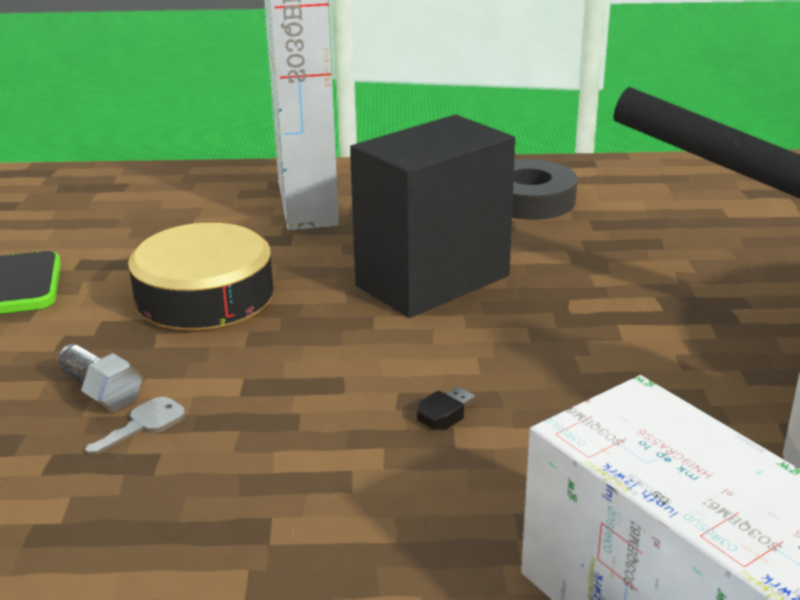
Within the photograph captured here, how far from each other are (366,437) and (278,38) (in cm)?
28.4

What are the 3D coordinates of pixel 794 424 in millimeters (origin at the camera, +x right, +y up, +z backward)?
(184, -58, -480)

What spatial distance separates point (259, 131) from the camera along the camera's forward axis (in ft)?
10.81

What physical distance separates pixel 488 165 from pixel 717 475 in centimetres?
28.8

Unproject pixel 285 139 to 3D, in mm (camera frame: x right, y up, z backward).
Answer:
(-77, 108, -693)

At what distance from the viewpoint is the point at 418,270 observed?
60.6 cm

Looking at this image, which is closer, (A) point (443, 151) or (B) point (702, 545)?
(B) point (702, 545)

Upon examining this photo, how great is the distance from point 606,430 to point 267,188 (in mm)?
461

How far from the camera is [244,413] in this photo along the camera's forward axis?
1.754ft

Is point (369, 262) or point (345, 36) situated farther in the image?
point (345, 36)

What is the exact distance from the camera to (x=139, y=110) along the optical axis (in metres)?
3.49

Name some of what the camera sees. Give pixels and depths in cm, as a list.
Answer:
- box (432, 212): 59.5 cm
- plug (444, 408): 52.0 cm

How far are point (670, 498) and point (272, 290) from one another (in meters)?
0.34

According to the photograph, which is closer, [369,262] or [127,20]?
[369,262]

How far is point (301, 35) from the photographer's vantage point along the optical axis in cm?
66.1

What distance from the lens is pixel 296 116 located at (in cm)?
68.7

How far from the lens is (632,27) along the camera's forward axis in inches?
170.73

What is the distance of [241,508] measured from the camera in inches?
18.50
